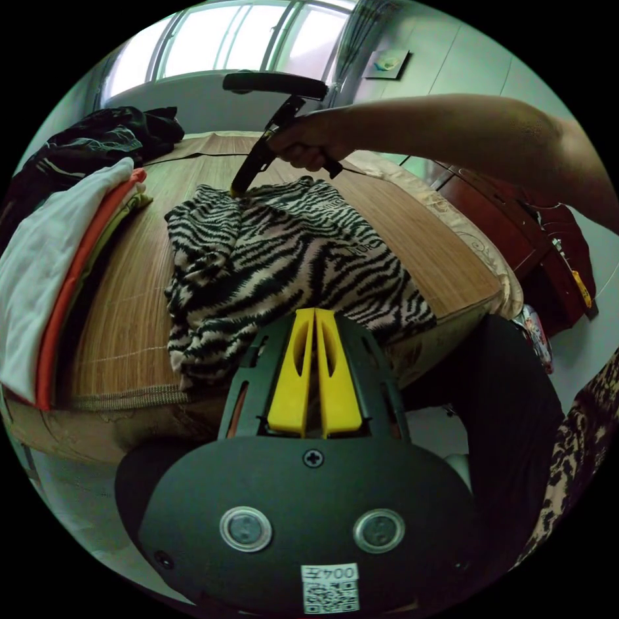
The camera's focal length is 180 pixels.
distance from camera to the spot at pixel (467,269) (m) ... 0.561
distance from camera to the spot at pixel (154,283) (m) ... 0.219
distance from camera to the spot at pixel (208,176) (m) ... 0.480
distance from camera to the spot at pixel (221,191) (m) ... 0.341
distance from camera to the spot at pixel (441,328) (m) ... 0.331
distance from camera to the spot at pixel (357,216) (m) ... 0.405
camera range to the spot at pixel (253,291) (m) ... 0.214
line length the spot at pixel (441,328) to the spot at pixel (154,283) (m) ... 0.525
